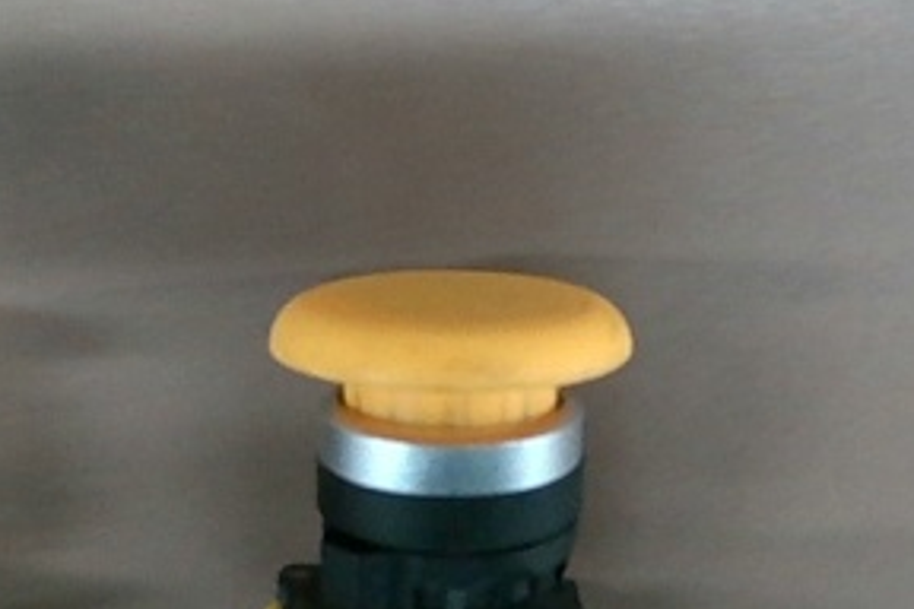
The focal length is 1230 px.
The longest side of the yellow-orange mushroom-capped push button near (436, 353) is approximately 1.5 inches.
